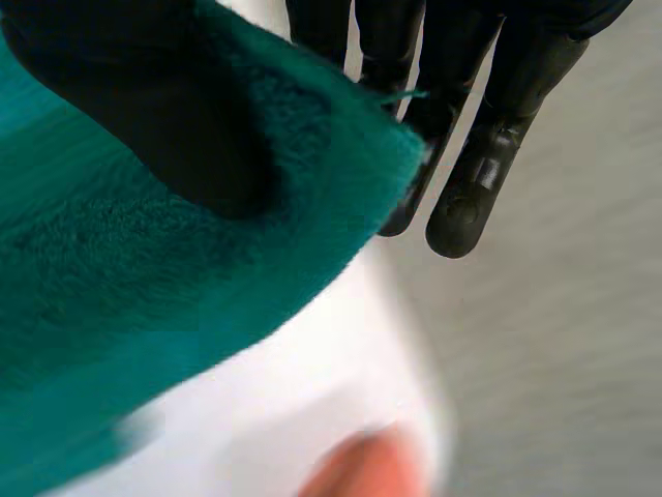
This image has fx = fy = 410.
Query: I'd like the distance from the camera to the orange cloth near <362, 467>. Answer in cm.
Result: 34 cm
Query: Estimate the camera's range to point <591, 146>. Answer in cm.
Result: 48 cm
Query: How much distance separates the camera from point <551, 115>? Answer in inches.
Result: 19 in
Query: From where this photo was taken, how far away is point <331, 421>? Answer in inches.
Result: 15 in
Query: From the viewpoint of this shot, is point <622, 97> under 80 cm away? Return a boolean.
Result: True
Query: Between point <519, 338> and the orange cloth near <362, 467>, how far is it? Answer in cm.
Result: 33 cm
